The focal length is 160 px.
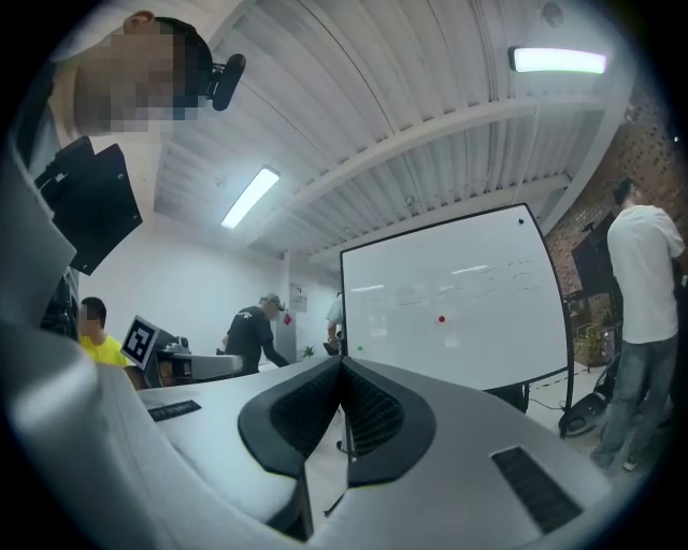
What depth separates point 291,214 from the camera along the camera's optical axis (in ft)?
7.620

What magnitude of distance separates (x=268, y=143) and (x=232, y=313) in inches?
104.21

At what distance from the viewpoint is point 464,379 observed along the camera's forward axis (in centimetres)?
59.8

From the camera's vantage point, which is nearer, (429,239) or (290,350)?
(429,239)

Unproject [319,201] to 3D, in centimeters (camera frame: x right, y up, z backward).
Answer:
(-34.3, 112.5, -236.4)

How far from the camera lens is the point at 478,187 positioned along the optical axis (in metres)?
2.011

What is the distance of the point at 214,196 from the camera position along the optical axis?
191.5cm

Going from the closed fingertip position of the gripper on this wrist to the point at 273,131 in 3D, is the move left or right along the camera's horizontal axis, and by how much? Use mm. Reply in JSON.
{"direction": "left", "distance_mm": 703}

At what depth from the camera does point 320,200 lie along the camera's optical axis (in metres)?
2.342

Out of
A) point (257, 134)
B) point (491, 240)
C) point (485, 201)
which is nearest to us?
point (491, 240)

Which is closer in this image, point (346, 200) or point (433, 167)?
point (433, 167)

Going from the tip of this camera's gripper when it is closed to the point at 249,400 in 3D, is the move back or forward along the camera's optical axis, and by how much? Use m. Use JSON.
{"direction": "back", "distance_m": 0.048}

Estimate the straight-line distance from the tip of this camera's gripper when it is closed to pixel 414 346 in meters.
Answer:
0.835

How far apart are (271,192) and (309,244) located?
1608mm

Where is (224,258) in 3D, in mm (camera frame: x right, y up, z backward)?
(-2151, 292, -2578)

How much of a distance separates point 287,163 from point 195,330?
8.990 ft

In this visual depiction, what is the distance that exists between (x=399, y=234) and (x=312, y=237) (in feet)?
8.578

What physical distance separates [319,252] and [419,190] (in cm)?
258.8

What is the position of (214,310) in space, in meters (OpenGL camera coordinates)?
(-2.119, -0.610, -2.258)

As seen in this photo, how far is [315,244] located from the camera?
11.851 feet

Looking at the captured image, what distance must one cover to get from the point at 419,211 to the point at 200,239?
3.905 m

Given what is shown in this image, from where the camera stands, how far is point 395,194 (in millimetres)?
2299

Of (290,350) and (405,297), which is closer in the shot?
(405,297)

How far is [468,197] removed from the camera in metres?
2.250

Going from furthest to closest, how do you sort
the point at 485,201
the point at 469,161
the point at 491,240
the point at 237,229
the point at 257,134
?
the point at 237,229 → the point at 485,201 → the point at 469,161 → the point at 257,134 → the point at 491,240

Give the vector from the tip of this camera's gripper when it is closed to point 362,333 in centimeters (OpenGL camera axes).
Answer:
(13.0, -30.0, -82.2)

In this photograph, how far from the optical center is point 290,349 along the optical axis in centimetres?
266.8
